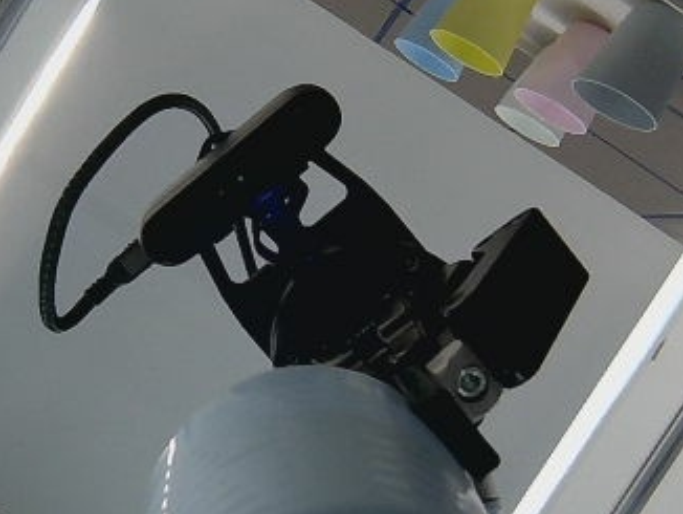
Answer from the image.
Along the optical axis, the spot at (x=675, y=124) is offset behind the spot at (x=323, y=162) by 69 cm.
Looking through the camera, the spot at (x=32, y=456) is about 254 cm away.
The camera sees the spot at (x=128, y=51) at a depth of 249 cm.
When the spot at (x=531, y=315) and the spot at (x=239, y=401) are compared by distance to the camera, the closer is the spot at (x=239, y=401).
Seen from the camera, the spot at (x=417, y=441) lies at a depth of 18 cm.
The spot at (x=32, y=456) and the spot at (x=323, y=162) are 240 cm apart.
